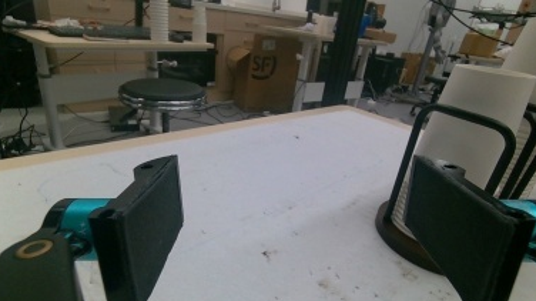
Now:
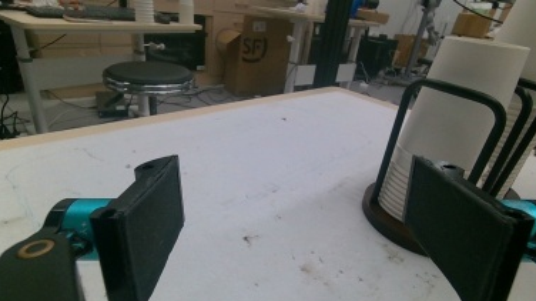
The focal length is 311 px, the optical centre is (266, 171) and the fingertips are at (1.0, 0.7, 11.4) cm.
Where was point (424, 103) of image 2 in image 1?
[435, 127]
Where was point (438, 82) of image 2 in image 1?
[449, 107]
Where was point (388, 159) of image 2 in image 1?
[401, 179]
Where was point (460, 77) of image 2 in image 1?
[470, 103]
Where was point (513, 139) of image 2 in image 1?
[523, 161]
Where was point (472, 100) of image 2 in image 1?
[481, 125]
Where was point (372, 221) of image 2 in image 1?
[386, 239]
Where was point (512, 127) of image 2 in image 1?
[522, 150]
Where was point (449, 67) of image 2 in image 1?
[460, 94]
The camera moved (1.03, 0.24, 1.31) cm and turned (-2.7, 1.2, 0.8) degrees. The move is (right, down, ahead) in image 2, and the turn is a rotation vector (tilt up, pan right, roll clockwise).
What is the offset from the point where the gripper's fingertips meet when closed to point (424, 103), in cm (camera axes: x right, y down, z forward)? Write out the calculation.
In image 1: (435, 127)
Lens distortion: small
With the camera's turn undone = (435, 127) rotated by (2.7, -1.2, -0.8) degrees = (427, 110)
Parallax in y = 110 - 103 = 7 px, too small to triangulate
Depth: about 23.7 cm
Right of the camera = (x - centre x) * depth / focal length = (424 - 266) * 23.7 / 311 = 12.0 cm
Down from the camera = (y - centre y) * depth / focal length = (103 - 171) * 23.7 / 311 = -5.2 cm
From the fingertips = (right, down, depth) - fingertips = (12.0, -5.2, 23.7) - (1.0, 0.7, 11.4) = (11.0, -5.9, 12.3) cm
Is that point where the fingertips would close? no
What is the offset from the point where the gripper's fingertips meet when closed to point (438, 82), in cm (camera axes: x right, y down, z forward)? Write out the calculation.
In image 1: (449, 107)
Lens distortion: small
With the camera's turn undone = (449, 107) rotated by (2.7, -1.2, -0.8) degrees = (441, 90)
Parallax in y = 90 - 82 = 8 px, too small to triangulate
Depth: about 21.0 cm
Right of the camera = (x - centre x) * depth / focal length = (438 - 266) * 21.0 / 311 = 11.6 cm
Down from the camera = (y - centre y) * depth / focal length = (82 - 171) * 21.0 / 311 = -6.0 cm
From the fingertips = (right, down, depth) - fingertips = (11.6, -6.0, 21.0) - (1.0, 0.7, 11.4) = (10.6, -6.7, 9.6) cm
Is that point where the fingertips would close? no
